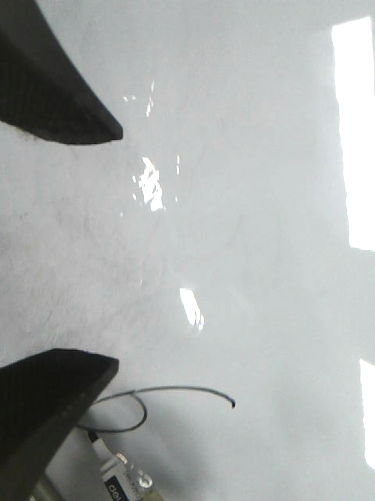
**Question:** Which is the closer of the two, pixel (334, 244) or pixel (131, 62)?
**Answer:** pixel (131, 62)

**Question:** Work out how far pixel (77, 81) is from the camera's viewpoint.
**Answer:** 8.5 cm

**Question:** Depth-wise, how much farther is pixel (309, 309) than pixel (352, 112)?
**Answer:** 4.6 cm

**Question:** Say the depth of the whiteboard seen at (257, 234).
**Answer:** 22.8 cm

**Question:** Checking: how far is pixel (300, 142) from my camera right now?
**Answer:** 20.8 cm

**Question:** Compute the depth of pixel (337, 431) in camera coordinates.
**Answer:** 30.0 cm

